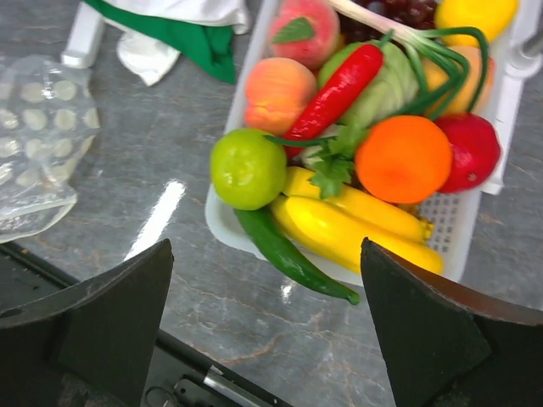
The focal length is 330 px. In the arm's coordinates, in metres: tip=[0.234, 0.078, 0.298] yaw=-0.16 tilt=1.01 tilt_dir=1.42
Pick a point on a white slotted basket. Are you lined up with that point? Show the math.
White slotted basket: pixel (453, 212)
Spot straight below the gripper: (269, 251)
Error right in the picture ≈ 0.193 m
Error up in the picture ≈ 0.038 m
Picture right, in the arm's axes = (cos(yaw), sin(yaw)) = (cos(-0.16), sin(-0.16)) = (0.987, -0.159)
Picture up, in the arm's axes = (-sin(yaw), cos(yaw)) = (0.159, 0.987)
Move = error right * picture right + error up * picture up = 0.193 * (0.987, -0.159) + 0.038 * (0.159, 0.987) = (0.197, 0.007) m
Goal = tip + move = (0.234, 0.078) + (0.197, 0.007) = (0.431, 0.085) m
Length of the move = sqrt(0.197^2 + 0.007^2) = 0.197 m
Lined up (within 0.02 m)? 0.197 >= 0.02, so no
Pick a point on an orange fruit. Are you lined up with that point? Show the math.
Orange fruit: pixel (404, 158)
Spot straight below the gripper: (269, 251)
Error right in the picture ≈ 0.106 m
Error up in the picture ≈ 0.070 m
Picture right, in the arm's axes = (cos(yaw), sin(yaw)) = (cos(-0.16), sin(-0.16)) = (0.987, -0.159)
Picture up, in the arm's axes = (-sin(yaw), cos(yaw)) = (0.159, 0.987)
Move = error right * picture right + error up * picture up = 0.106 * (0.987, -0.159) + 0.070 * (0.159, 0.987) = (0.116, 0.052) m
Goal = tip + move = (0.234, 0.078) + (0.116, 0.052) = (0.350, 0.130) m
Length of the move = sqrt(0.116^2 + 0.052^2) = 0.127 m
Lined up (within 0.02 m)? 0.127 >= 0.02, so no
